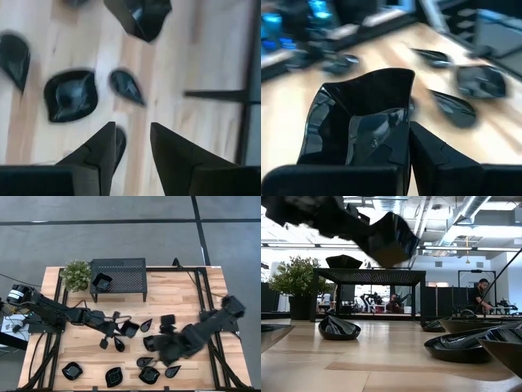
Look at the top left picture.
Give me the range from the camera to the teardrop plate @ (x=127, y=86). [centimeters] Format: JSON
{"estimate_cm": 34.8}
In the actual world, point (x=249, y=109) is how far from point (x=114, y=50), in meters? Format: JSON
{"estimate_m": 0.442}
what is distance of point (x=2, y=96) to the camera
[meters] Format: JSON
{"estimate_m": 0.263}
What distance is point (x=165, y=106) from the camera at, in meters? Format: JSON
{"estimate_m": 0.406}
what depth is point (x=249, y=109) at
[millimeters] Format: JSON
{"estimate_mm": 539}
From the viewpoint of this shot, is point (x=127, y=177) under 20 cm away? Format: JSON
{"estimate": false}
